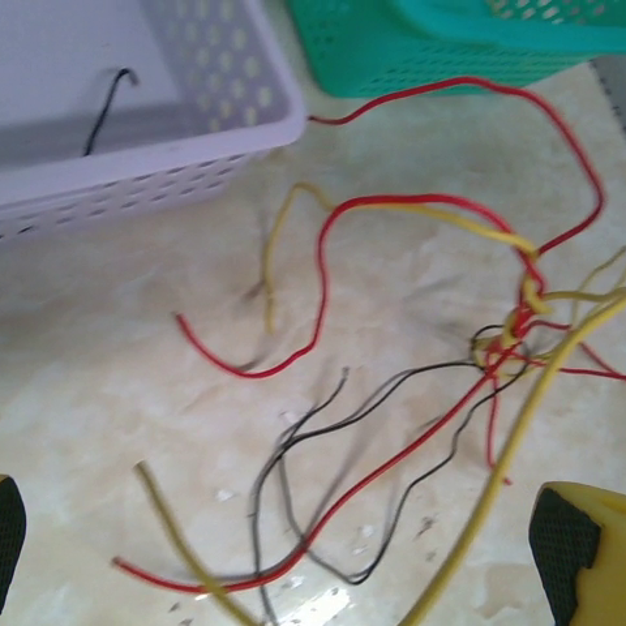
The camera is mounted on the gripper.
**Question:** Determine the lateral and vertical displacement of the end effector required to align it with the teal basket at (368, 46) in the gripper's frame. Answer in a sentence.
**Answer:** Aligning the claw with the teal basket at (368, 46) in the tool frame takes 0.049 m to the right and 0.083 m up.

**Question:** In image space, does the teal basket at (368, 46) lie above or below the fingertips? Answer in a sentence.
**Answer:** In the photo, the teal basket at (368, 46) is above the fingertips.

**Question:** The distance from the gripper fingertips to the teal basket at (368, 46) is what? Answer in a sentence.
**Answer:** The gap from the gripper tips to the teal basket at (368, 46) is around 0.257 m.

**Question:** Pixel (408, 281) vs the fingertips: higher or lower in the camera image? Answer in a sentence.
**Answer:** Pixel (408, 281) is higher in the camera image.

